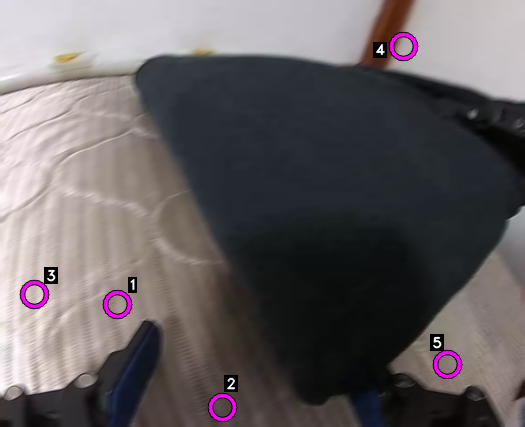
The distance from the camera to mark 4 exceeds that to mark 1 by 41.8 cm.
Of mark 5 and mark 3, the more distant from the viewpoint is mark 5.
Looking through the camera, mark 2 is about 10.2 cm away.
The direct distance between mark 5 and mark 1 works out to 23.6 cm.
